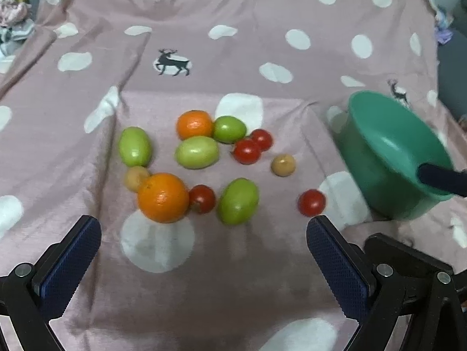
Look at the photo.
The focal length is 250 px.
Turn the image a quarter turn anticlockwise: which of the dark reindeer motif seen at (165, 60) or the small tan round fruit seen at (283, 165) is then nearer the left-hand edge?
the dark reindeer motif
Suppose the small tan round fruit seen at (283, 165) is rotated so it points at the dark reindeer motif. Does it then point right or left in the camera's view?
left
Supposing the image were spun a quarter turn four times, would the small tan round fruit seen at (283, 165) lie to the left or right of the dark reindeer motif?
right
